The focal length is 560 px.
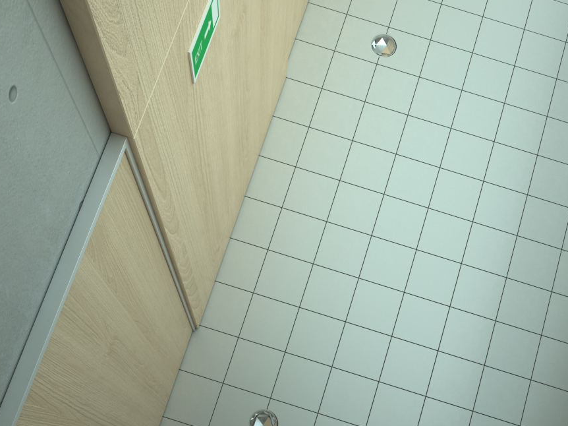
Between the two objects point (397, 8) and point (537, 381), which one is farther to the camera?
point (397, 8)

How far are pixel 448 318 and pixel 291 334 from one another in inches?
42.0

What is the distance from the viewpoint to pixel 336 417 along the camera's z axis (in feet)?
11.2

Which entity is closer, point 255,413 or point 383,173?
point 255,413

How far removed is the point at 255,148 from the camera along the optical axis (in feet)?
13.1

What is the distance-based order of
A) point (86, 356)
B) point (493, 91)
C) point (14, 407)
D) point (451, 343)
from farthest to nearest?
point (493, 91) → point (451, 343) → point (86, 356) → point (14, 407)

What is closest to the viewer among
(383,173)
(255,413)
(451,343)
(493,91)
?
(255,413)

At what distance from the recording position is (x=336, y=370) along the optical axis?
140 inches

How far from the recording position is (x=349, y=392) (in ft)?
11.5

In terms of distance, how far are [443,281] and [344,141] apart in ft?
4.00

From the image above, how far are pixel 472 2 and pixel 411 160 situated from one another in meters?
1.39

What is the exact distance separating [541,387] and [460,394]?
0.55m

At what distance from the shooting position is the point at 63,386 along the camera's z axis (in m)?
1.73

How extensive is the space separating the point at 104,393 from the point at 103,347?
0.25m

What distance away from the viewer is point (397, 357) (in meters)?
3.62

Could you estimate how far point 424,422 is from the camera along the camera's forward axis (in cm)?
343

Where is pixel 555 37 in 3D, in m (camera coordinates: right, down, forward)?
(2.02, -1.23, 4.82)

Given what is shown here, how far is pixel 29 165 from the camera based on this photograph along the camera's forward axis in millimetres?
1411

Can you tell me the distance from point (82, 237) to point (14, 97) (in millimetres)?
470

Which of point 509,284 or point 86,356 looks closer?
point 86,356

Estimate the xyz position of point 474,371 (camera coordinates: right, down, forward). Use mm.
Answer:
(1265, 1010, 3602)

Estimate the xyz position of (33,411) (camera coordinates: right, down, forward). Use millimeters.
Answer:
(-740, 561, 1550)

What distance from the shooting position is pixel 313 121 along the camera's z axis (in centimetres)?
438
